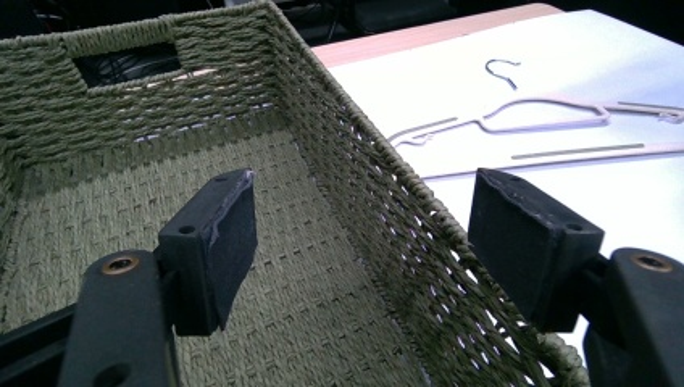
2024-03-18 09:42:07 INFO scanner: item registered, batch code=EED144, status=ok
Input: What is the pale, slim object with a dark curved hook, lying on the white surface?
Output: A clothes hanger
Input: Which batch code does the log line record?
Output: EED144
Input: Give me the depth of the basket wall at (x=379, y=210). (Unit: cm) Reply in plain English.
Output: Depth: 21.9 cm.
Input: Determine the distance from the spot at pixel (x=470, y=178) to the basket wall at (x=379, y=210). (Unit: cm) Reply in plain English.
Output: It's about 16.0 cm.
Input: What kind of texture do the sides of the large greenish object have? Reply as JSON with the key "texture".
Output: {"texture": "woven"}
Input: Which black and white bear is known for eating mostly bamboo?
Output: The giant panda
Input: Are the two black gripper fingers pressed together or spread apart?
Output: Spread apart
